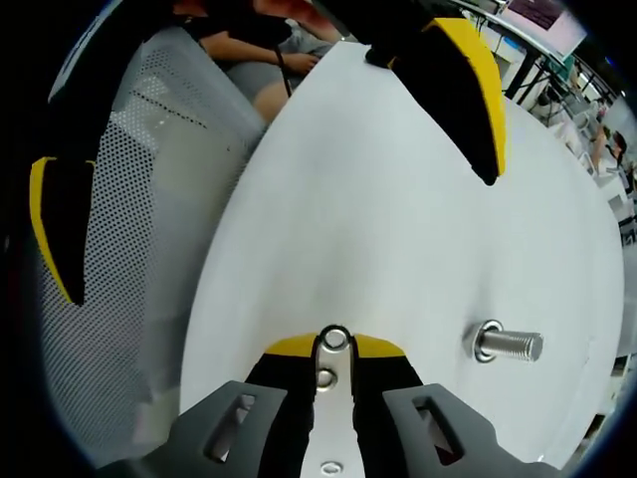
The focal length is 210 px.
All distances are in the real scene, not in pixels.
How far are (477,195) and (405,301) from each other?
124 mm

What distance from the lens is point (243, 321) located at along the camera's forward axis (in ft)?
0.451

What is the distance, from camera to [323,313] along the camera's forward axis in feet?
0.452

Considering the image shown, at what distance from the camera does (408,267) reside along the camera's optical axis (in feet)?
0.473

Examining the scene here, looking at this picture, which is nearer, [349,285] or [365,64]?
[349,285]

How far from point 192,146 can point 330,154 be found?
11.8cm

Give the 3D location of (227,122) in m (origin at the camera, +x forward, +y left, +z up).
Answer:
(0.152, 0.088, 0.108)

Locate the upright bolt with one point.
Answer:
(503,344)

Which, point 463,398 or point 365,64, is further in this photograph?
point 365,64

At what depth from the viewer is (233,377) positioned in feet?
0.409

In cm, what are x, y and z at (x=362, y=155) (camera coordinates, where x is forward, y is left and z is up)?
(17.2, -3.2, 7.7)

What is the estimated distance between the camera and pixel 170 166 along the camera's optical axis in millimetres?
119

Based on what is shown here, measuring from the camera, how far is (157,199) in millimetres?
117

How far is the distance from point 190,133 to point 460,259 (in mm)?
236

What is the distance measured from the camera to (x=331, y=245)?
151 millimetres

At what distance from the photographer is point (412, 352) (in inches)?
5.00

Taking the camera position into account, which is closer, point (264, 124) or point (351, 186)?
point (351, 186)

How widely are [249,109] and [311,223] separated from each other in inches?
5.24
